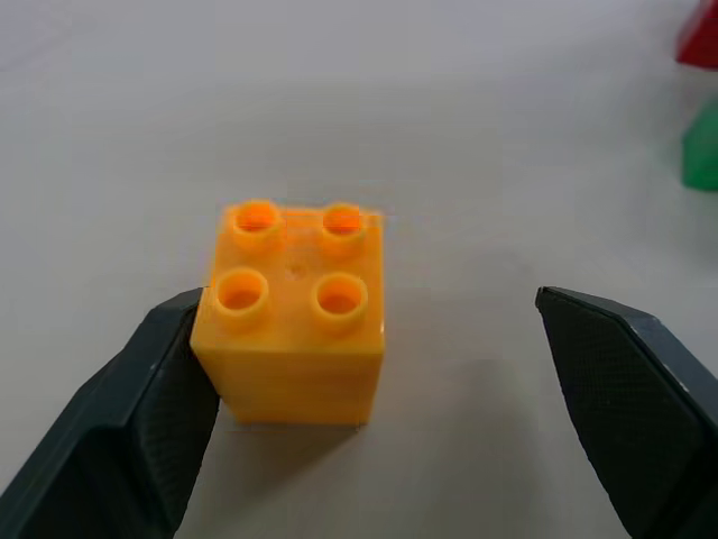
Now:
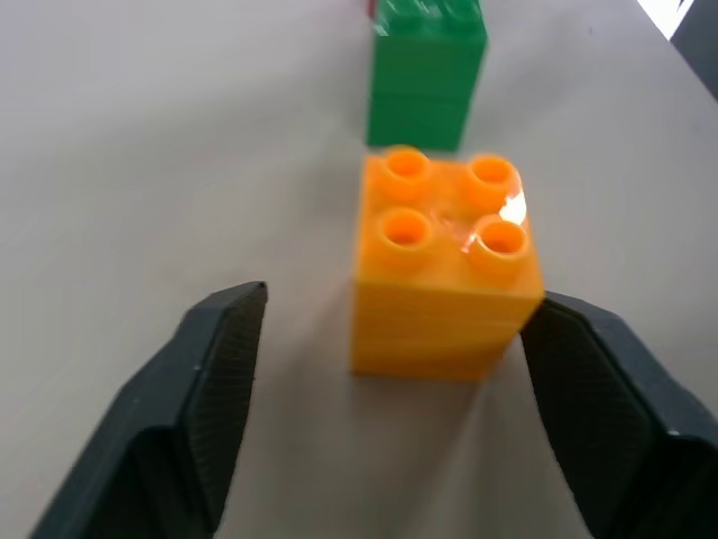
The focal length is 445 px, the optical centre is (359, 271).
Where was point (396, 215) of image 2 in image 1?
moved
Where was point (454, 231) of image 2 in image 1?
moved
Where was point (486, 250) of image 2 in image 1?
moved
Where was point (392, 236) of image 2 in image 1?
moved
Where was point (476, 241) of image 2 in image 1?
moved
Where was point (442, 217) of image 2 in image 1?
moved
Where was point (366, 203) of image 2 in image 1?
moved
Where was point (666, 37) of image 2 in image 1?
out of view
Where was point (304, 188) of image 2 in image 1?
[614, 198]
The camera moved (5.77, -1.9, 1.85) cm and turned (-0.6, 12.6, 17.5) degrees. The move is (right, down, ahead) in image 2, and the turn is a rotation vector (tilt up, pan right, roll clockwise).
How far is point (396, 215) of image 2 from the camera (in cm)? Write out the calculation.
Same point in image 1: it moved, so can't triangulate
Depth by eye ≈ 8.0 cm
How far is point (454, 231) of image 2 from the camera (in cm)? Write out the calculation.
Same point in image 1: it moved, so can't triangulate
Depth by eye ≈ 8.3 cm
